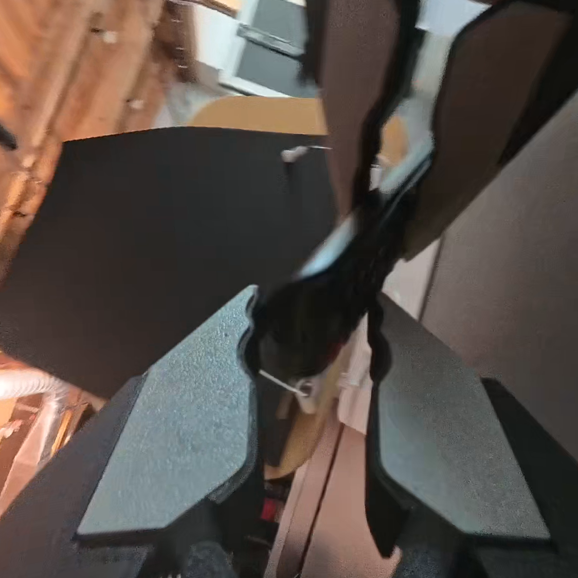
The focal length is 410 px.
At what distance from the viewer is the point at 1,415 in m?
4.866

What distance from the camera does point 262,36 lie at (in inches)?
36.12

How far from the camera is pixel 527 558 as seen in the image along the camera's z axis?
5.4cm

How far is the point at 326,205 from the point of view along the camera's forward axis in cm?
36.4

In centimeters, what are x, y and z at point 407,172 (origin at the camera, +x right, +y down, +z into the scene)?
(5.0, -4.7, 17.5)

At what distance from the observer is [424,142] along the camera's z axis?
0.199 m

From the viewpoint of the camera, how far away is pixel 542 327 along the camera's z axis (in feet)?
0.695

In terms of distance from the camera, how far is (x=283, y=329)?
125 millimetres

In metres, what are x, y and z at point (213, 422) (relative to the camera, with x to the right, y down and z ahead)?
(-0.015, 0.027, 0.081)

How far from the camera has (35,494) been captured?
0.068m

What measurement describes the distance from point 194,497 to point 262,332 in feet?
0.216

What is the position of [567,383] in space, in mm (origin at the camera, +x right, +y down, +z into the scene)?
(131, 45, 182)

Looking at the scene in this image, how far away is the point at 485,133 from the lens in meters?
0.132
